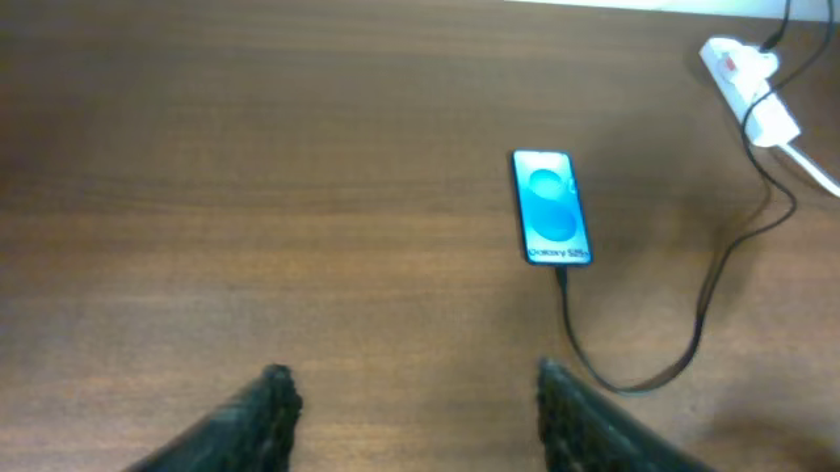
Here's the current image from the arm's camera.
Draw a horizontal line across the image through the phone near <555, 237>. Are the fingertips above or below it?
Below
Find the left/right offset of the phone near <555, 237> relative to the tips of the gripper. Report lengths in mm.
Right by 153 millimetres
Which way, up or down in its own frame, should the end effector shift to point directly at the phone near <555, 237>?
Down
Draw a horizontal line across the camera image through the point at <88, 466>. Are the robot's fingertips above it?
Yes
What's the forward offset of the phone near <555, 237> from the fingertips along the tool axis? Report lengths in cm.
36.5 centimetres
